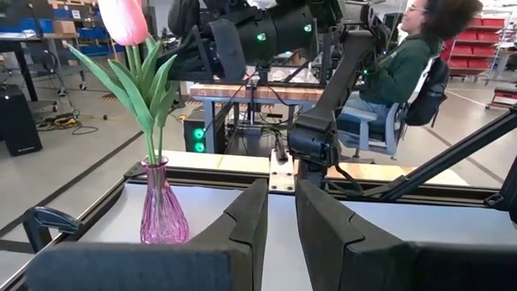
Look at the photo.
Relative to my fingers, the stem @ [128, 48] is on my left.
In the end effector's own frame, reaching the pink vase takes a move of 6 inches left, 7 inches down and 8 inches forward.
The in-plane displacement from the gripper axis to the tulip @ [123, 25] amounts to 5 inches left and 3 inches up.
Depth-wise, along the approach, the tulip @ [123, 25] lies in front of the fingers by 5 inches.
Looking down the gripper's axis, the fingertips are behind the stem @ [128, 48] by 6 inches.
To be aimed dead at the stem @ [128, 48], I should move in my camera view up.
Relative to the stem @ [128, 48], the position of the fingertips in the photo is lower.
